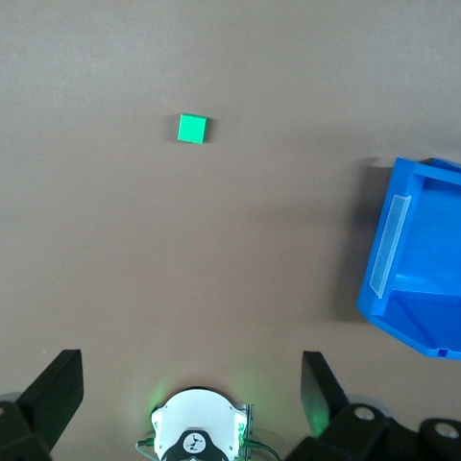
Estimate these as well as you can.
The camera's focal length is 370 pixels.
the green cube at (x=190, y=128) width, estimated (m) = 0.04
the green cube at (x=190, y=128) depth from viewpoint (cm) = 51
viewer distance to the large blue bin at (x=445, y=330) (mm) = 538
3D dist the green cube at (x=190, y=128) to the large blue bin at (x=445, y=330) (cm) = 47
